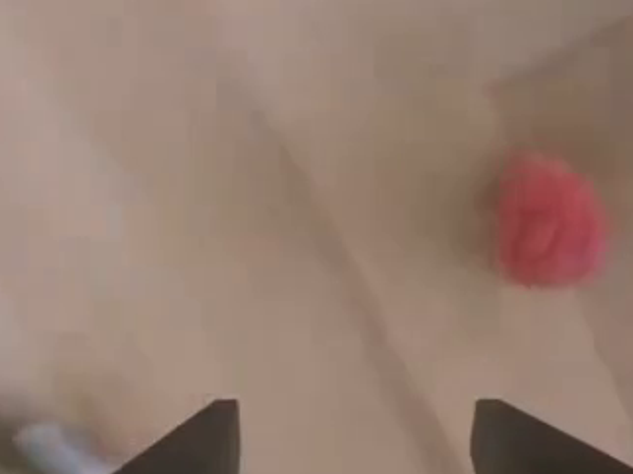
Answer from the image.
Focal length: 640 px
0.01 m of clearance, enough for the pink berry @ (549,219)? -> no
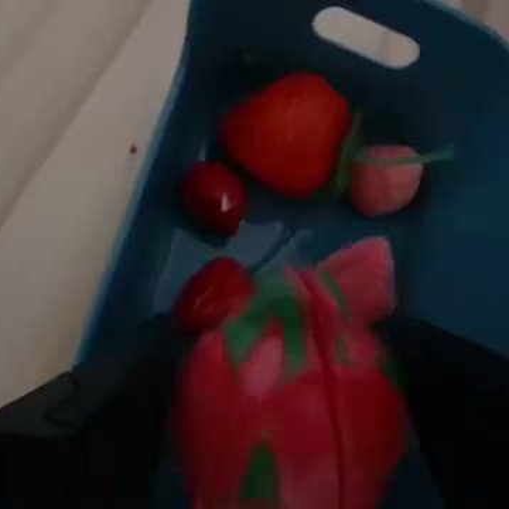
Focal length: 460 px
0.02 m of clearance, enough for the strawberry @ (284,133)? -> no
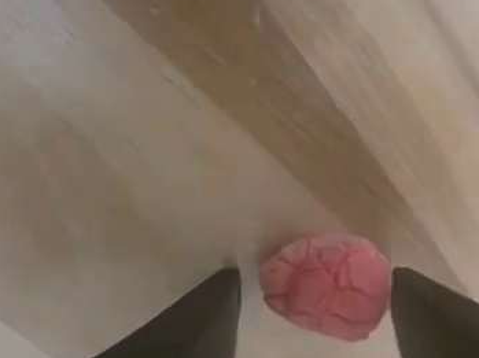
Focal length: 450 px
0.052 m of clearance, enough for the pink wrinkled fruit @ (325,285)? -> yes
